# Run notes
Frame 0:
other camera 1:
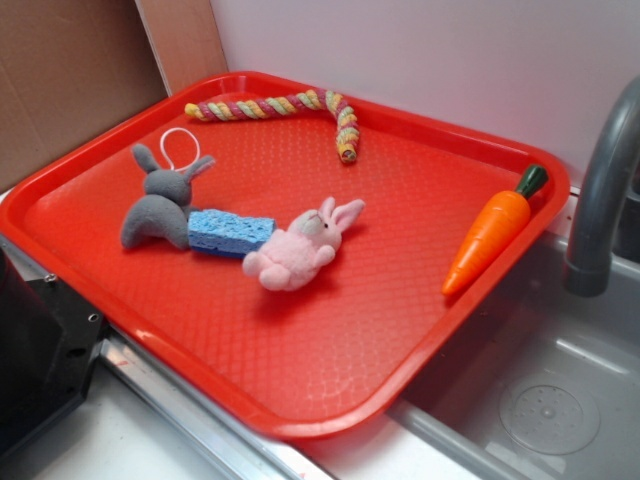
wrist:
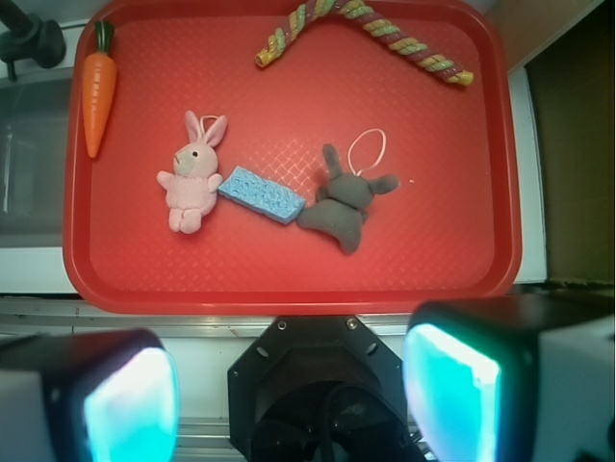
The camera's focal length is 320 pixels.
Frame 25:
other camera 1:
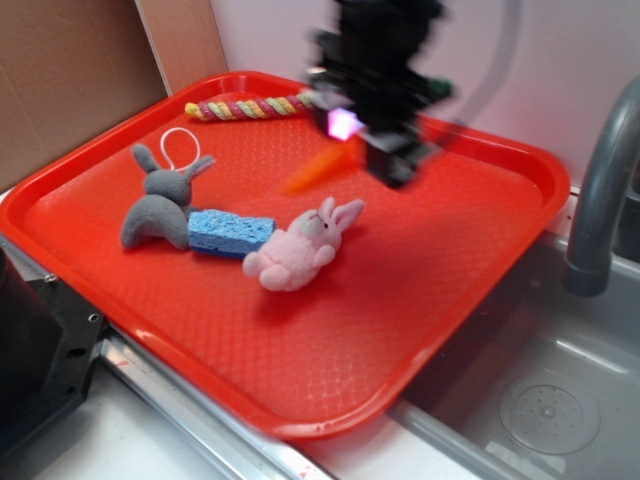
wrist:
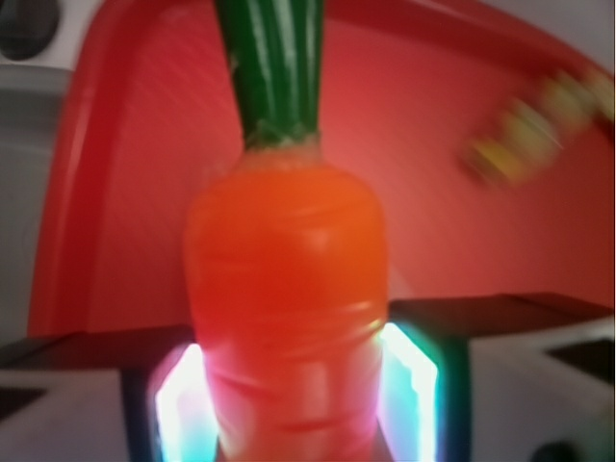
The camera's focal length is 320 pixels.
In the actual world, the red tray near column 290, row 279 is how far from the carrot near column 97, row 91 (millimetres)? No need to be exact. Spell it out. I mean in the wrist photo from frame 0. Two hundred sixty-two millimetres.
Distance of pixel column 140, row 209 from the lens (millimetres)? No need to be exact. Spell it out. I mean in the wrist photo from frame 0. Three hundred seven millimetres.
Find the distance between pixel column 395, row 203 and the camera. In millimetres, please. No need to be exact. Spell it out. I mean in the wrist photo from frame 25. One hundred sixty-six millimetres.
